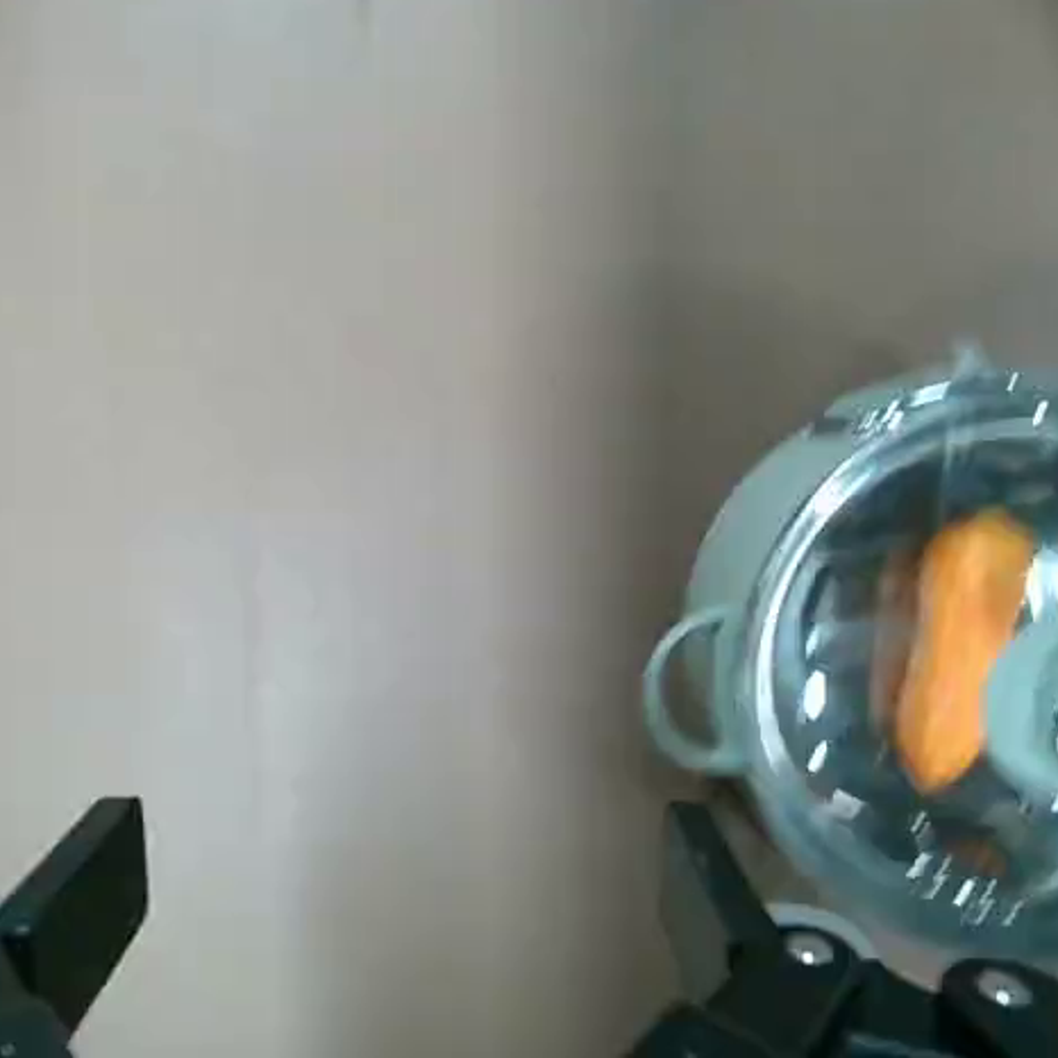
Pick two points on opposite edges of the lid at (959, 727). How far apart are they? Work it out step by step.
Physical size ≈ 23.3 cm
Edge pixels: (959, 382), (959, 943)
Size in pixels = 943 − 382 = 561 px
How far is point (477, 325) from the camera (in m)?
0.50
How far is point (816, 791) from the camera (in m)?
0.38
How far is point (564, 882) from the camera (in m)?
0.51
